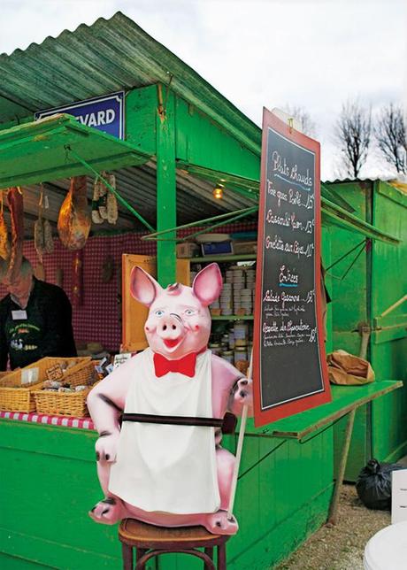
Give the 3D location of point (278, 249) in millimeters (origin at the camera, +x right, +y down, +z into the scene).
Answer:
(353, -169, 2920)

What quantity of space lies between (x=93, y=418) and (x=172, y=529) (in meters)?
0.62

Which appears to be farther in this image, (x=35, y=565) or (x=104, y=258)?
(x=104, y=258)

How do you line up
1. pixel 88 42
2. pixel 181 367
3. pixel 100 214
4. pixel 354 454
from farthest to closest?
pixel 354 454, pixel 100 214, pixel 88 42, pixel 181 367

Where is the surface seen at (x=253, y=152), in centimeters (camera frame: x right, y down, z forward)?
(37, -97, 452)

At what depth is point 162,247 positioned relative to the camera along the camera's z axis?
3605 mm

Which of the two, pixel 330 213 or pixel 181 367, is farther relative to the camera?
pixel 330 213

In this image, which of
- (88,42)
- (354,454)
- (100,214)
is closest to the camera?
(88,42)

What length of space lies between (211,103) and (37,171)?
46.3 inches

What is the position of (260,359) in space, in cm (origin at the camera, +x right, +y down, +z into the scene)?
(25, 33, 274)

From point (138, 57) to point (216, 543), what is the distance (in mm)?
2493

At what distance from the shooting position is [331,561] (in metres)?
4.61

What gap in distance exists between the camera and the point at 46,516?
147 inches

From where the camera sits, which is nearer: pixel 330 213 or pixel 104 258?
pixel 330 213

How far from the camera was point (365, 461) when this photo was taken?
6422 millimetres

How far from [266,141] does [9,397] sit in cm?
226

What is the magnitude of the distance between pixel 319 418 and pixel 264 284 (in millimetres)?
992

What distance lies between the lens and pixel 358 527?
5270mm

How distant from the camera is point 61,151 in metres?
3.22

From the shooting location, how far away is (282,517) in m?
4.50

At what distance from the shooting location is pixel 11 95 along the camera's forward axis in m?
3.95

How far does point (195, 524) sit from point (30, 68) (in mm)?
2657

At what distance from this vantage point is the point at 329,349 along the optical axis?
19.4 ft
